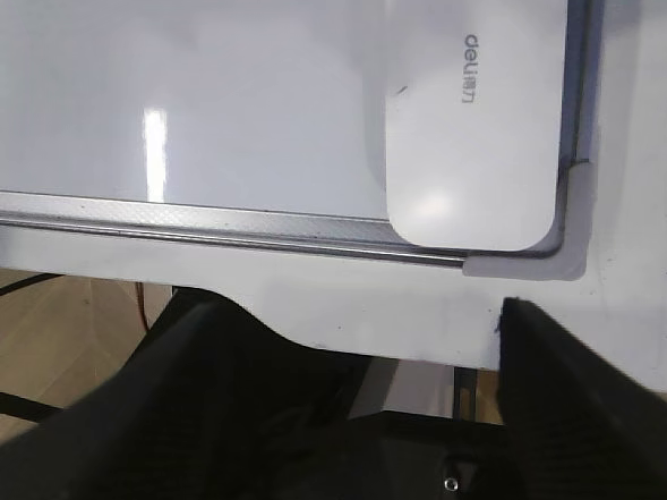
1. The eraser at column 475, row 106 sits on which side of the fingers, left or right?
Right.
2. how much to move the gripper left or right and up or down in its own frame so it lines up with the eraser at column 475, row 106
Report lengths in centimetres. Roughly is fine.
You'd move 4cm right and 3cm up.
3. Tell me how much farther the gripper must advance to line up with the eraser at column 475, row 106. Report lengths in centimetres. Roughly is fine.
Around 9cm forward.
